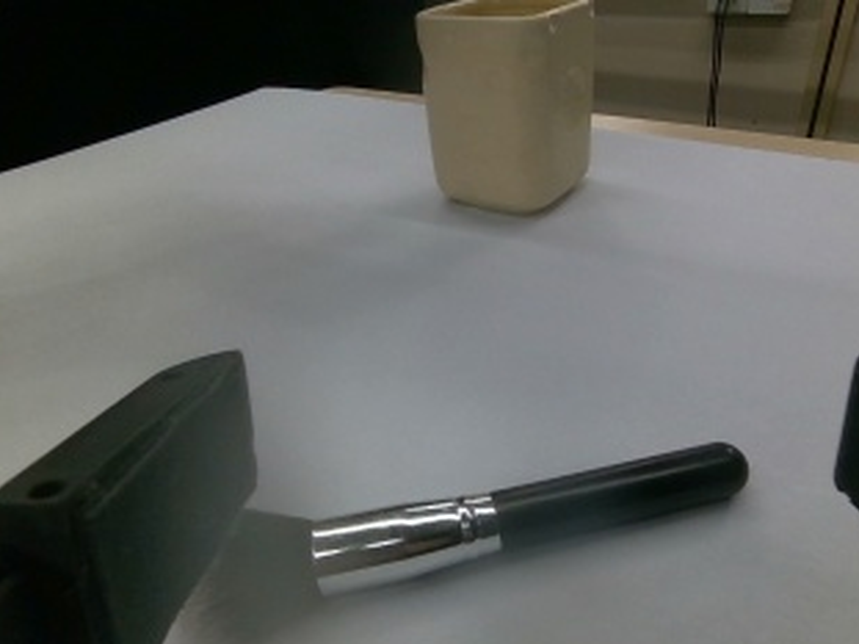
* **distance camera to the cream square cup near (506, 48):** 0.30 m
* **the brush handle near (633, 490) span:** 0.08 m
